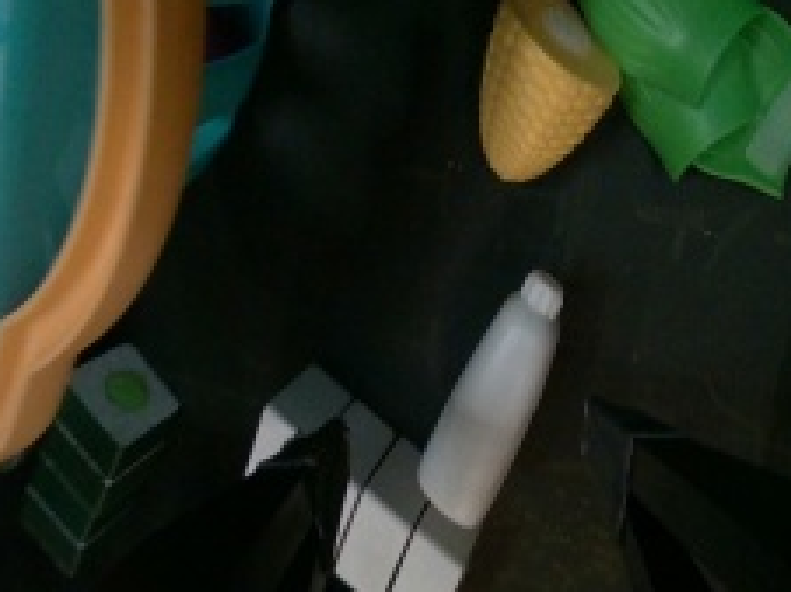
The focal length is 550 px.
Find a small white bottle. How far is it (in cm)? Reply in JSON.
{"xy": [491, 397], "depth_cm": 17.6}
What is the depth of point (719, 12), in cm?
14.8
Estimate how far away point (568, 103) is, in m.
0.152
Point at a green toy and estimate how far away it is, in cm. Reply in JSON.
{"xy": [701, 47], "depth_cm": 14.9}
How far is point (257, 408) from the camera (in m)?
0.267
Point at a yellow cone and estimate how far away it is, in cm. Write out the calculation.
Pixel: (540, 82)
Edges: (484, 80), (617, 80)
Size in pixels = 617 - 484 = 133 px
Actual size ≈ 3.8 cm
Depth = focal length × actual size / size in pixels = 550 × 3.8 / 133 = 15.7 cm
